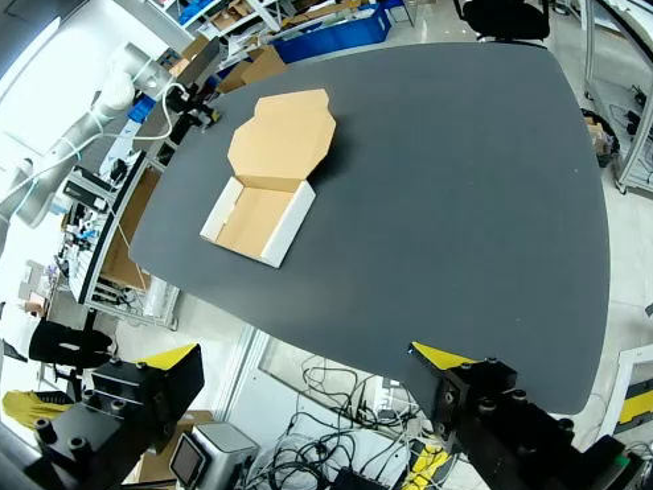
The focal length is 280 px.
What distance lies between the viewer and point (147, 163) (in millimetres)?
1359

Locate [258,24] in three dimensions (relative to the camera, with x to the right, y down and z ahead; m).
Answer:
(-0.801, -2.831, 2.644)

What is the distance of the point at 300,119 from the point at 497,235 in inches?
14.77

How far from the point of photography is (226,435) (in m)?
0.940

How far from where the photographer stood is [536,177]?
300mm

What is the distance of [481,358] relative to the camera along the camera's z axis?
25.8 centimetres

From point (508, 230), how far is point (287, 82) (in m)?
0.700

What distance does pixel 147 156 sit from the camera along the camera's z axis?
134.5 centimetres

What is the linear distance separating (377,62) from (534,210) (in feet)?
1.631

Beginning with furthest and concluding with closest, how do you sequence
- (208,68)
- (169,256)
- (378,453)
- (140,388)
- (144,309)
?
1. (208,68)
2. (144,309)
3. (378,453)
4. (169,256)
5. (140,388)

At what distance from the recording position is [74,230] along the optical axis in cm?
152.0

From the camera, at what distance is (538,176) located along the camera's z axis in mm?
298

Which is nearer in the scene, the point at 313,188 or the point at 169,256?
the point at 313,188

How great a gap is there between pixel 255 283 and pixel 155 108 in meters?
1.935

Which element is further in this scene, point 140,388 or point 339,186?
point 339,186

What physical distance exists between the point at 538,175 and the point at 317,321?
0.380 m

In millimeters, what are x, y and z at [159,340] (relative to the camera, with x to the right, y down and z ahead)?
(-1239, 709, 1717)

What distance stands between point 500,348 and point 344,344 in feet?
0.641

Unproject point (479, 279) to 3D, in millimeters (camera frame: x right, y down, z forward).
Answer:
(184, 40, 296)

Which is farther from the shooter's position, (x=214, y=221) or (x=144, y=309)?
(x=144, y=309)

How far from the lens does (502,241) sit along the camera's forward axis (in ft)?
0.976

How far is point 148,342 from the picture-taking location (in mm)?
1773

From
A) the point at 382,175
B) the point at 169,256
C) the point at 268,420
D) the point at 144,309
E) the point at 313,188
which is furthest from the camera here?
the point at 144,309
